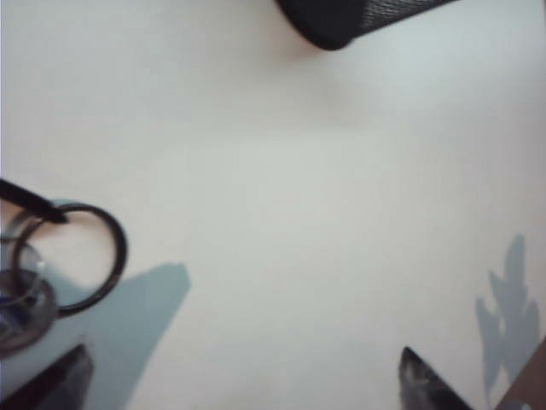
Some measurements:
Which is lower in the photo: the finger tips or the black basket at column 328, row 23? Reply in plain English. The finger tips are lower in the photo.
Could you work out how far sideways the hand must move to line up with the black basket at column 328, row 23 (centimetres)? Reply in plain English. Compared with the fingertips, the black basket at column 328, row 23 sits off to the side by 3.4 cm to the right.
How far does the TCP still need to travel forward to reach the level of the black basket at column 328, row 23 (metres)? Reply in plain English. Looking down the gripper's axis, the fingertips are behind the black basket at column 328, row 23 by 0.167 m.
